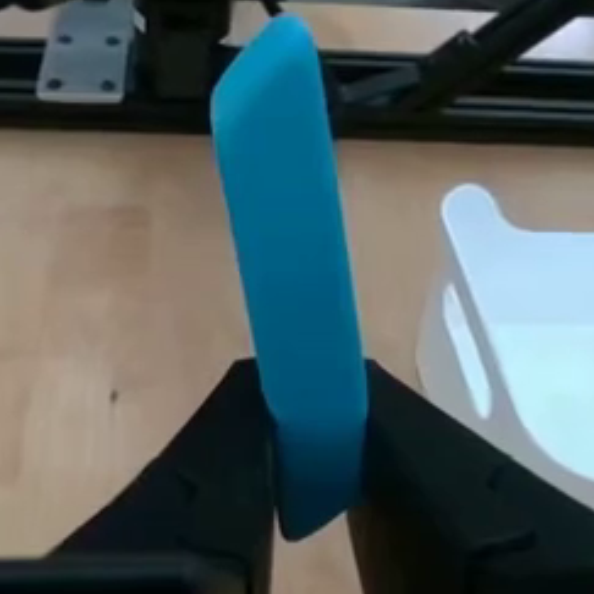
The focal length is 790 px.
Query: The blue eraser at pixel (265, 106) length?
1) 25 mm
2) 53 mm
3) 115 mm
4) 11 mm
Result: 2
Query: What's the range from the camera to the blue eraser at pixel (265, 106)?
1) 144 mm
2) 264 mm
3) 43 mm
4) 79 mm
Result: 4
Query: How wide is the blue eraser at pixel (265, 106) from the gripper's point of view in mm?
Result: 11 mm
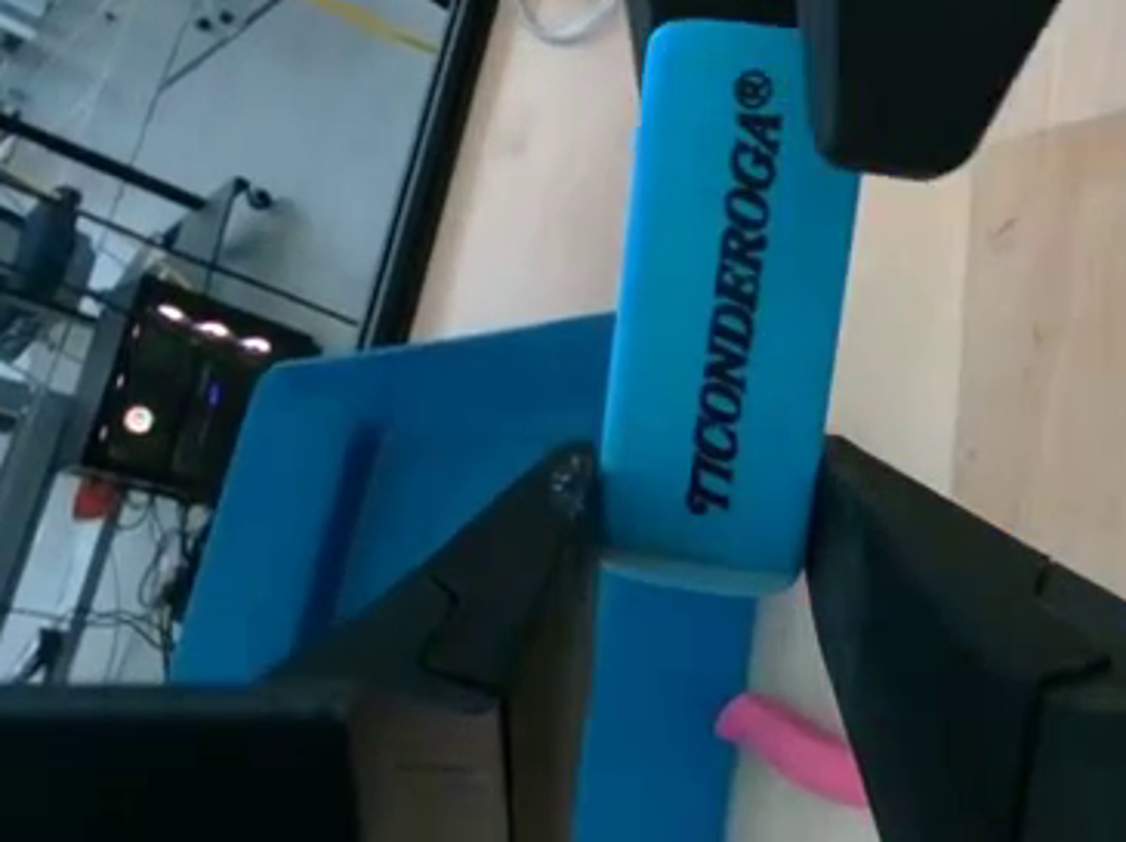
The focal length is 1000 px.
Query: What's the range from the camera to the blue eraser at pixel (738, 214)?
1) 98 mm
2) 162 mm
Result: 1
